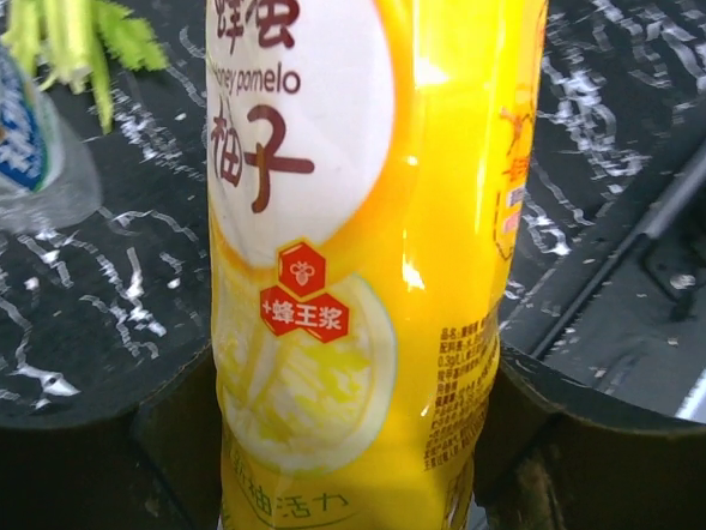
Q1. how much further is pixel (86,356) than pixel (382,296) from the cam
A1. 9.4 in

Q2. how far away is the blue-label bottle @ (17,127) from the camera in this shot
A2. 8.2 in

Q3. How far apart, point to point, are pixel (175,467) and the blue-label bottle @ (17,127)?
A3. 7.7 in

Q4. Distance of pixel (599,324) from the lens?
A4. 15.5 in

